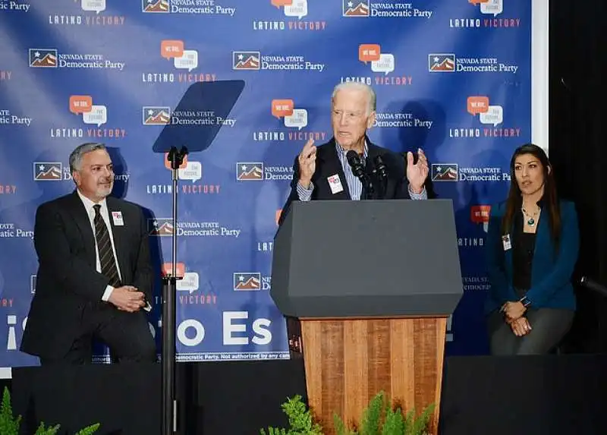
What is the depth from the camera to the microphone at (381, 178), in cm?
590.6
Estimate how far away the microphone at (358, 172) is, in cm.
575.0
